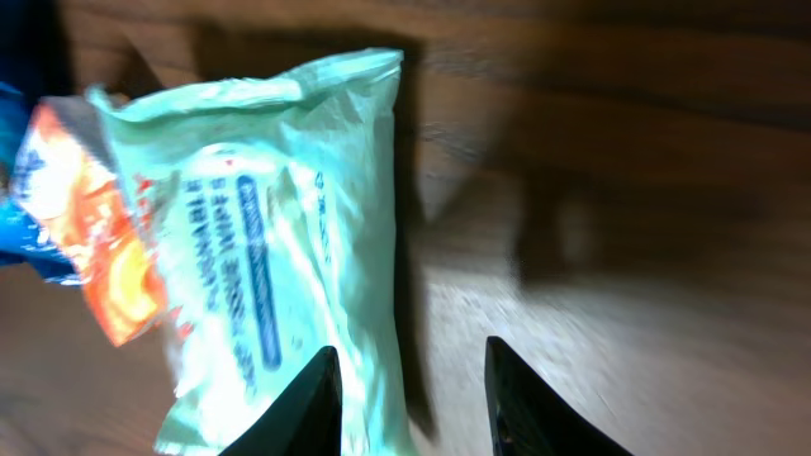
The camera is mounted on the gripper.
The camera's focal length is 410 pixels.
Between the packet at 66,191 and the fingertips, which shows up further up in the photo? the packet at 66,191
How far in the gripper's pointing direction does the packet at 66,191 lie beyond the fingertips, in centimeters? 4.5
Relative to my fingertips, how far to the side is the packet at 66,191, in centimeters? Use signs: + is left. 10.3
